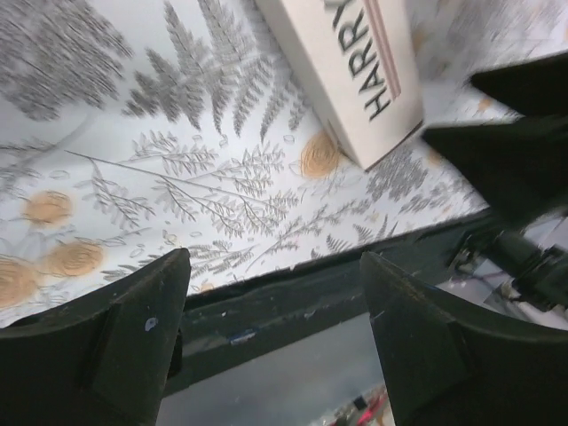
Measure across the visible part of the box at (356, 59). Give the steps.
True size ~ 6.2 cm
Opposite edges: (304, 88), (410, 30)
Apparent size = sqrt((410 - 304)**2 + (88 - 30)**2) = 121 px
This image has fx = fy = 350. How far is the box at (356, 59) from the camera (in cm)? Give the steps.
Depth = focal length * true size / apparent size = 350 * 6.2 / 121 = 17.9 cm
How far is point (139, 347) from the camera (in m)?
0.10
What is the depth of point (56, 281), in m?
0.21
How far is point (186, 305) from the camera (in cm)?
29.0
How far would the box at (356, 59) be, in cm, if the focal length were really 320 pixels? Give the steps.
Depth = focal length * true size / apparent size = 320 * 6.2 / 121 = 16.4 cm
